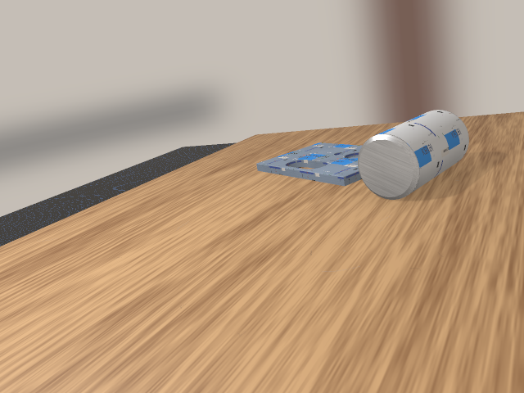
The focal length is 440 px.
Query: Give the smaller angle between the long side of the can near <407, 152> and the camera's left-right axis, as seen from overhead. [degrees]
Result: approx. 45 deg
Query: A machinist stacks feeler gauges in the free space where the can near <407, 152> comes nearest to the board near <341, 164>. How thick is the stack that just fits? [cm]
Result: approx. 2.8 cm
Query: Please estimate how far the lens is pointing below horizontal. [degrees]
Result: approx. 17 deg
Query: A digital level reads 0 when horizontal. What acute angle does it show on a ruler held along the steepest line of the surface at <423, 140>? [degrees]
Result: approx. 52 deg
